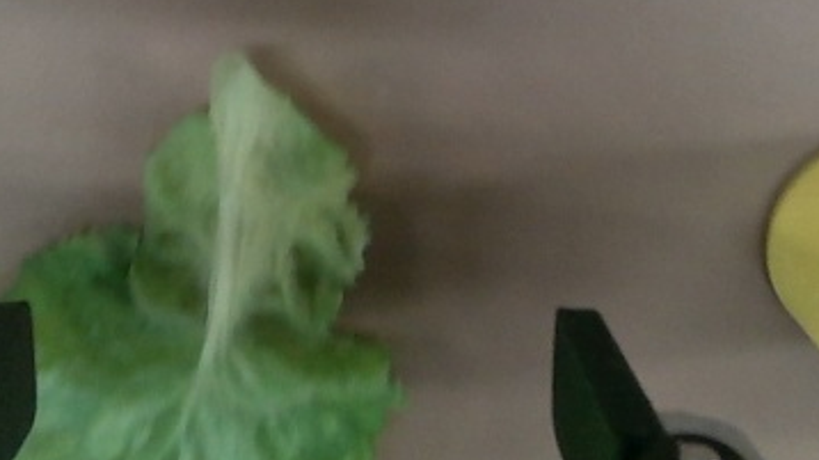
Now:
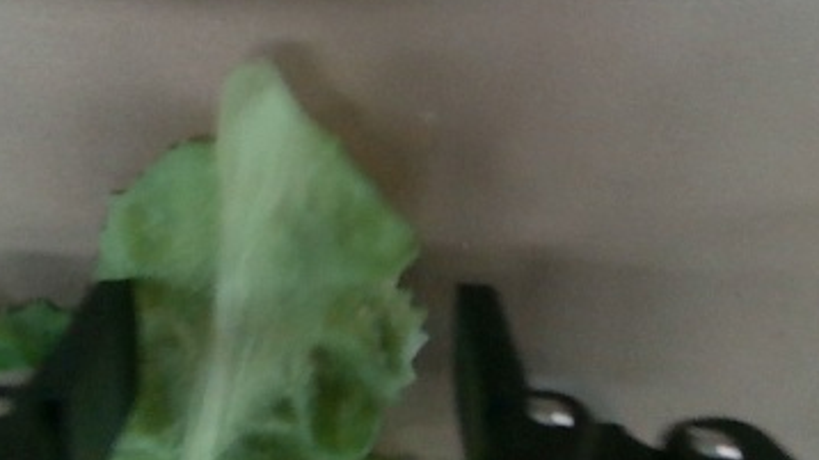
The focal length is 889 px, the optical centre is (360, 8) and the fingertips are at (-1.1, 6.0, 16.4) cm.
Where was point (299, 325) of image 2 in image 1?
[279, 227]
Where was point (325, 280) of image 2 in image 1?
[292, 195]
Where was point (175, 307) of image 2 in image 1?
[194, 223]
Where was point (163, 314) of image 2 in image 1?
[189, 227]
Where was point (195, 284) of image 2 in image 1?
[206, 206]
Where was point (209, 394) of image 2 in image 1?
[220, 279]
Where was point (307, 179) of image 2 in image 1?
[272, 127]
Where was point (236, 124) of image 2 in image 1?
[222, 94]
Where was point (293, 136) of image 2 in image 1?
[260, 99]
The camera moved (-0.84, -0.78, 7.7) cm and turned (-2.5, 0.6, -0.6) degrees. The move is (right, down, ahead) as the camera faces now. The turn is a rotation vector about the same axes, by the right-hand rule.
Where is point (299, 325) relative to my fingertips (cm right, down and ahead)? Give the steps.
In image 1: (279, 227)
Lens distortion: small
With the camera's turn undone = (279, 227) rotated by (2.5, -0.6, 0.6) degrees = (268, 186)
Shift in y = 186 - 325 = -139 px
Pixels from centre = 186 - 8 = 178 px
Depth = (focal length × move down - pixels from centre × move ahead) / shift = (889 × (-0.78) - 178 × 7.7) / (-139) = (-693.42 - 1370.6) / (-139) = -2064.02 / (-139) = 14.8 cm
Right of the camera = (x - centre x) × depth / focal length = (299 - 360) × 14.8 / 889 = -1.0 cm
Down from the camera = (y - centre y) × depth / focal length = (325 - 8) × 14.8 / 889 = 5.3 cm
From the fingertips = (right, down, depth) - fingertips = (-1.0, 5.3, 14.8) - (-1.1, 6.0, 16.4) = (0.1, -0.7, -1.6) cm
Would closing now pinch that exact spot? yes
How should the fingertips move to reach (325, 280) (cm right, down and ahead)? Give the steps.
In image 1: (292, 195)
Lens distortion: small
With the camera's turn undone = (292, 195) rotated by (2.5, -0.6, 0.6) degrees = (281, 154)
Shift in y = 154 - 280 = -126 px
Pixels from centre = 154 - 8 = 146 px
Depth = (focal length × move down - pixels from centre × move ahead) / shift = (889 × (-0.78) - 146 × 7.7) / (-126) = (-693.42 - 1124.2) / (-126) = -1817.62 / (-126) = 14.4 cm
Right of the camera = (x - centre x) × depth / focal length = (325 - 360) × 14.4 / 889 = -0.6 cm
Down from the camera = (y - centre y) × depth / focal length = (280 - 8) × 14.4 / 889 = 4.4 cm
From the fingertips = (right, down, depth) - fingertips = (-0.6, 4.4, 14.4) - (-1.1, 6.0, 16.4) = (0.5, -1.6, -2.0) cm
Would closing now pinch that exact spot? maybe
